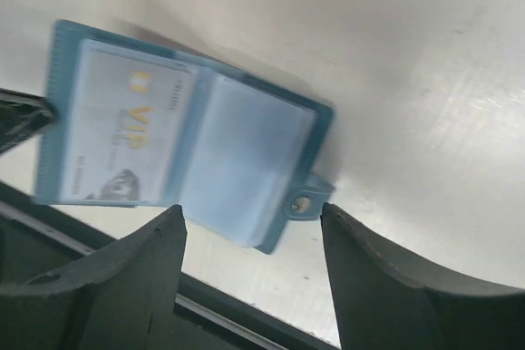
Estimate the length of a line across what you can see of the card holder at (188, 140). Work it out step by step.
Real span: about 14.0 cm
Edge pixels: (56, 113), (311, 168)
Span in pixels = sqrt((311 - 56)^2 + (168 - 113)^2) = 261 px
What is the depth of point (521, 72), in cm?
17.3
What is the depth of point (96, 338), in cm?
6.6
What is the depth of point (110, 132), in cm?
19.1
